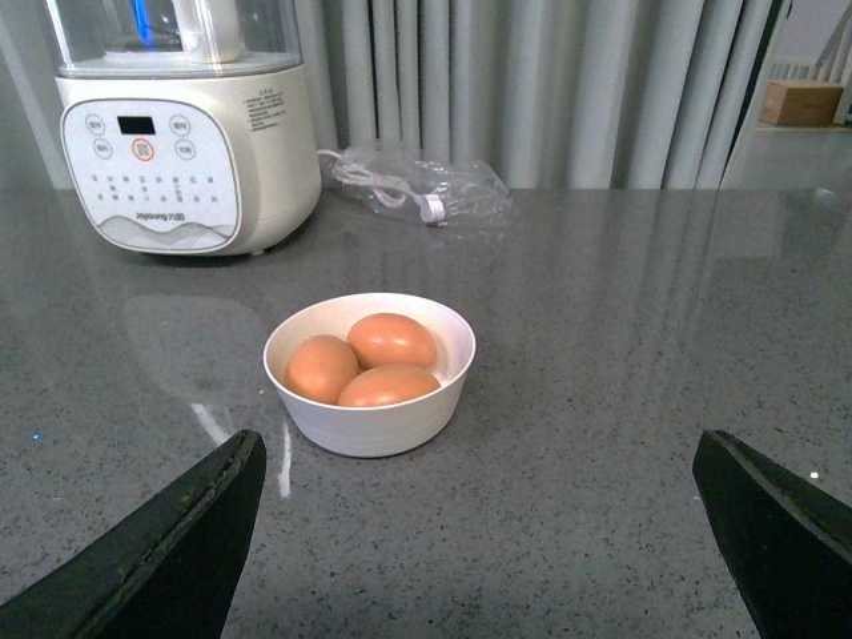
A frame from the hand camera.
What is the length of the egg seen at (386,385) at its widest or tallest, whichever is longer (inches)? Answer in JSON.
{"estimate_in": 1.9}

